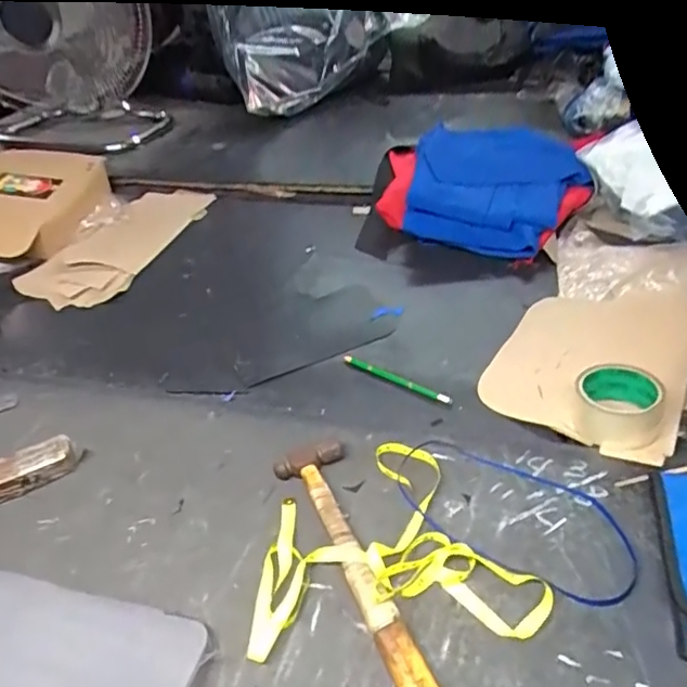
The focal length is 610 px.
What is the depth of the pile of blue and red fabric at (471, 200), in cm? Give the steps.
Edge pixels: (388, 151), (587, 203)
True size ≈ 38.3 cm
Size in the image = √((587 - 388)² + (203 - 151)²) = 206 px
Depth = focal length · true size / size in the image = 610 · 38.3 / 206 = 113.4 cm
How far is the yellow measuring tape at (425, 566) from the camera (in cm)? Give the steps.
Edge pixels: (251, 619), (554, 594)
True size ≈ 28.7 cm
Size in the image = √((554 - 251)² + (619 - 594)²) = 304 px
Depth = focal length · true size / size in the image = 610 · 28.7 / 304 = 57.6 cm
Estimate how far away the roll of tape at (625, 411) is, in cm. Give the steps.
Edge pixels: (576, 408), (664, 408)
True size ≈ 9.5 cm
Size in the image = 664 - 576 = 88 px
Depth = focal length · true size / size in the image = 610 · 9.5 / 88 = 65.9 cm
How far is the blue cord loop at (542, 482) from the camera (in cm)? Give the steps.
Edge pixels: (406, 456), (638, 575)
True size ≈ 25.3 cm
Size in the image = √((638 - 406)² + (575 - 456)²) = 261 px
Depth = focal length · true size / size in the image = 610 · 25.3 / 261 = 59.1 cm
